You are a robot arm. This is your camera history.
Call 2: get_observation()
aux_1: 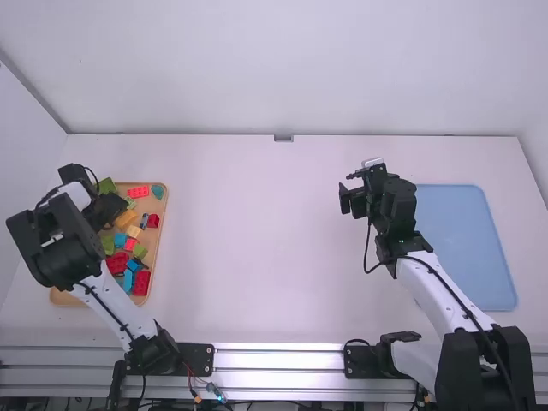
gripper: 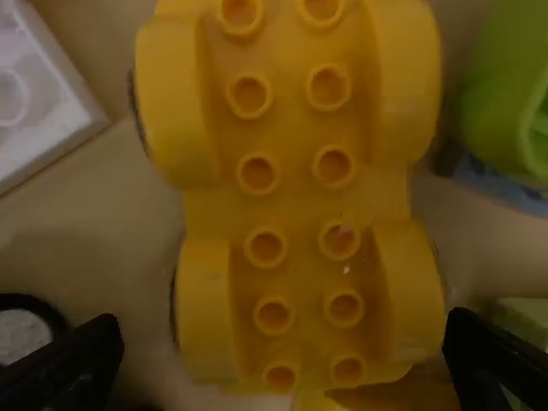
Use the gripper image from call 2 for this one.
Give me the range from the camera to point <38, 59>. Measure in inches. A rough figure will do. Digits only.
3
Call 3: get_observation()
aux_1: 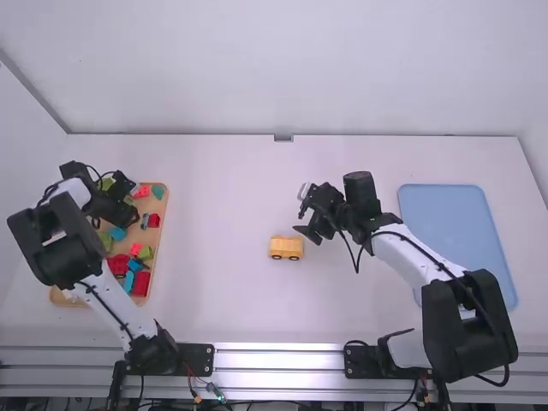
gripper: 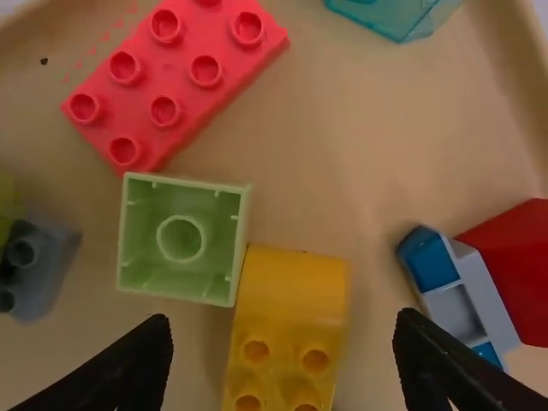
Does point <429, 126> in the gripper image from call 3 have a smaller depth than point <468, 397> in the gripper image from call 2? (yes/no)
No.
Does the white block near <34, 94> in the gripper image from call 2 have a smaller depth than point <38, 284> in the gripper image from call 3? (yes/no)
Yes.
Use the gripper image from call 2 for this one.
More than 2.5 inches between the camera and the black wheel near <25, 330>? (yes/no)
Yes.
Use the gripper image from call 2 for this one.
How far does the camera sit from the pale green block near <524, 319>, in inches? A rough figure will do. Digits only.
3
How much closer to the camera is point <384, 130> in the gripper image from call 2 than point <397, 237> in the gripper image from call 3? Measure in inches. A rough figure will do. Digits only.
2
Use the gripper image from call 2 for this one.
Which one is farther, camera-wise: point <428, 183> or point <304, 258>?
point <428, 183>
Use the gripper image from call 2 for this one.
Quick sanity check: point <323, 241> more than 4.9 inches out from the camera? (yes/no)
No.
